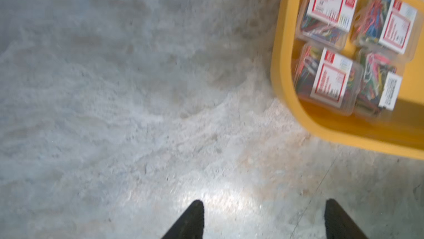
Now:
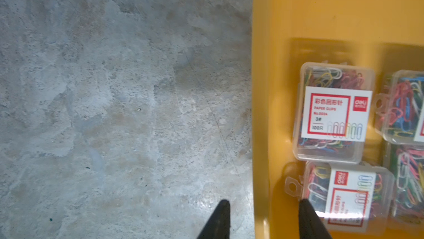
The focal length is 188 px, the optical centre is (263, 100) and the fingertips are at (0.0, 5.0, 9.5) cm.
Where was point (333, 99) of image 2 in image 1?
out of view
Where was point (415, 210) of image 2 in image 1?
[372, 103]
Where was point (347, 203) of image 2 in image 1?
[331, 79]
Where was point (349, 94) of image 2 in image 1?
out of view
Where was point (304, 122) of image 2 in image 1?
[309, 2]
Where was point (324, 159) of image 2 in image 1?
[318, 40]
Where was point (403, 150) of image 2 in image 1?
[370, 52]
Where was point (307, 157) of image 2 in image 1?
[306, 34]
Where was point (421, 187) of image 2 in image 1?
[378, 84]
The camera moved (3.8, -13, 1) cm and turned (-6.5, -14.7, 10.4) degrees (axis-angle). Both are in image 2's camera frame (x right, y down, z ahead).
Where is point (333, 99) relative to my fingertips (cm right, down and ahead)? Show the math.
Match in image 1: out of view, so can't triangulate
Estimated depth ≈ 13.7 cm
Right of the camera = (x - centre x) * depth / focal length = (333 - 263) * 13.7 / 188 = 5.1 cm
Down from the camera = (y - centre y) * depth / focal length = (99 - 100) * 13.7 / 188 = -0.1 cm
Offset = (right, down, depth) - fingertips = (5.1, -0.1, 13.7) - (0.0, 5.0, 9.5) = (5.1, -5.1, 4.2) cm
Between the fingers? no
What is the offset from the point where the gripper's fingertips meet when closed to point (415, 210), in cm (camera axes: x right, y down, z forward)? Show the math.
Match in image 1: (372, 103)
Lens distortion: small
Corrected for the turn = (372, 103) rotated by (6.5, 14.7, -10.4) degrees = (448, 50)
Disparity in y = 50 - 210 = -160 px
Pixels from centre = 50 - 100 = -50 px
Depth = (focal length * move down - pixels from centre * move ahead) / disparity = (188 * (-13) - (-50) * 1) / (-160) = (-2444 - (-50)) / (-160) = -2394 / (-160) = 15.0 cm
Right of the camera ≈ 12.2 cm
Down from the camera ≈ 8.3 cm
Offset = (right, down, depth) - fingertips = (12.2, 8.3, 15.0) - (0.0, 5.0, 9.5) = (12.2, 3.3, 5.5) cm
Between the fingers? no
